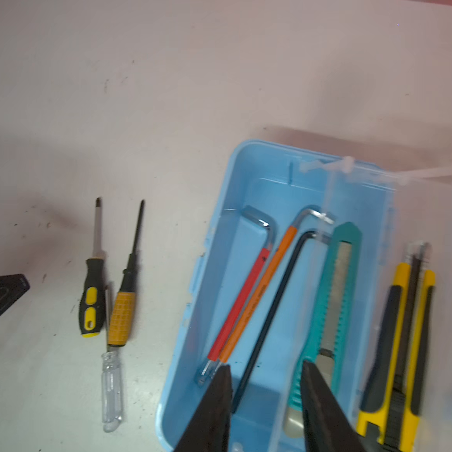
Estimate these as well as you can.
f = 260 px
is the teal utility knife seen at column 337, row 288 close enough for the fingertips if they can only reach 5cm?
no
State which side of the image the yellow-black knife seen at column 404, row 340 should be moved toward to align with the gripper.
left
